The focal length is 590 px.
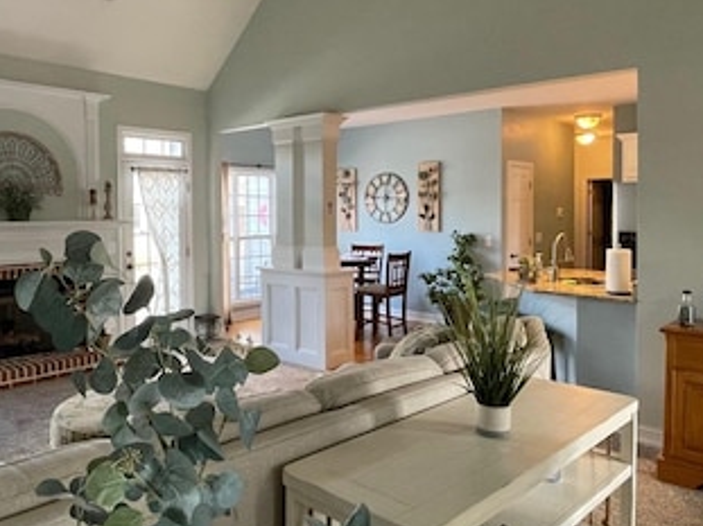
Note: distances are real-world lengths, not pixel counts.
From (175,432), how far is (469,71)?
425 centimetres

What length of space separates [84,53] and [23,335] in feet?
9.00

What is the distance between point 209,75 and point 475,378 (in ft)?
18.1

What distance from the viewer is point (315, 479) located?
5.10ft

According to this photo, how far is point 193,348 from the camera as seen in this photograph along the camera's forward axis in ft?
2.81

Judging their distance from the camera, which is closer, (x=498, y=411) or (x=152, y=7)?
(x=498, y=411)

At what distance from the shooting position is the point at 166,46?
570 cm

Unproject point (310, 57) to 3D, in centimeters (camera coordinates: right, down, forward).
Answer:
(-43, -199, 553)

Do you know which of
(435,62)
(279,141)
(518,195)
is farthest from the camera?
(518,195)

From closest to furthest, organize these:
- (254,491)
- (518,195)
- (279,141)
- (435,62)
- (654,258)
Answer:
(254,491) < (654,258) < (435,62) < (279,141) < (518,195)

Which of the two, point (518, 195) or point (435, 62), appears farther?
point (518, 195)

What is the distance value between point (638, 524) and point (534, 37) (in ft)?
9.93

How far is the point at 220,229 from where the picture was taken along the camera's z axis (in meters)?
6.81

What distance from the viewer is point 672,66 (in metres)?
3.76

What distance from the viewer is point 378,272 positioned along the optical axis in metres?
7.63

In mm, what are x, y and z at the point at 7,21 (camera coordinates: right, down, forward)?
(-2964, -2081, 4546)

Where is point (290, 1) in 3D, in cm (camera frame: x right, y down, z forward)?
(-64, -258, 559)

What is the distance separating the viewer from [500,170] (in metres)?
6.94

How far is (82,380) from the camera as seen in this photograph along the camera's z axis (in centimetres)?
88

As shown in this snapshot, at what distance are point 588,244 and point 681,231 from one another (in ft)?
15.4

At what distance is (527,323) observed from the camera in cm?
294

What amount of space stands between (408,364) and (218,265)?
4.88m

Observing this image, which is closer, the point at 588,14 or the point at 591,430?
the point at 591,430
